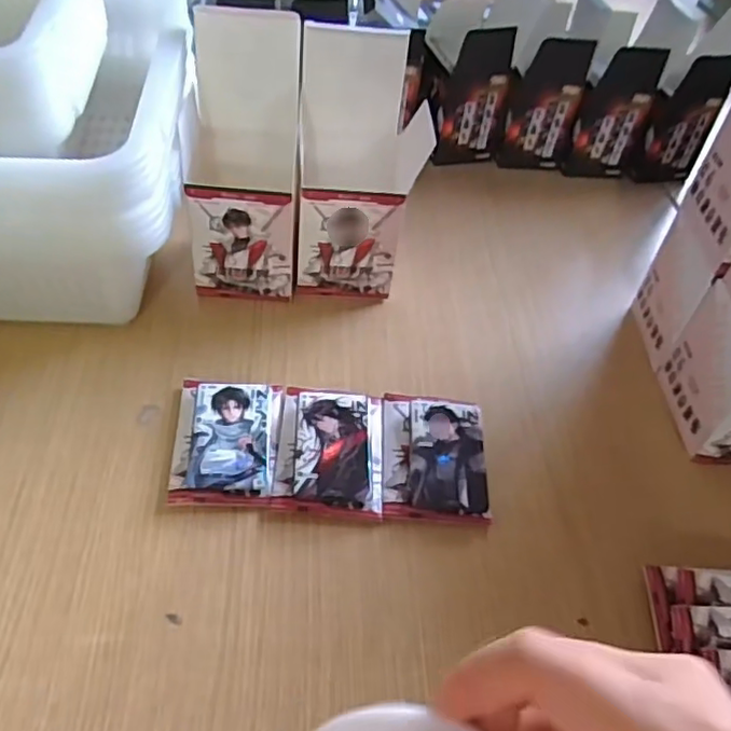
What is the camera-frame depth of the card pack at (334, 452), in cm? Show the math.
Edge pixels: (326, 390), (326, 512)
Actual size parallel to the image plane ≈ 8.4 cm
Apparent size = 512 - 390 = 122 px
Focal length ≈ 670 px
Depth = focal length * actual size / apparent size = 670 * 8.4 / 122 = 46.1 cm
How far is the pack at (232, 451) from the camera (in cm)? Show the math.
Edge pixels: (227, 383), (227, 506)
Actual size parallel to the image plane ≈ 8.5 cm
Apparent size = 506 - 383 = 123 px
Depth = focal length * actual size / apparent size = 670 * 8.5 / 123 = 46.3 cm
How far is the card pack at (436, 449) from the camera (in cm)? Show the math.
Edge pixels: (436, 398), (436, 518)
Actual size parallel to the image plane ≈ 8.4 cm
Apparent size = 518 - 398 = 120 px
Depth = focal length * actual size / apparent size = 670 * 8.4 / 120 = 46.9 cm
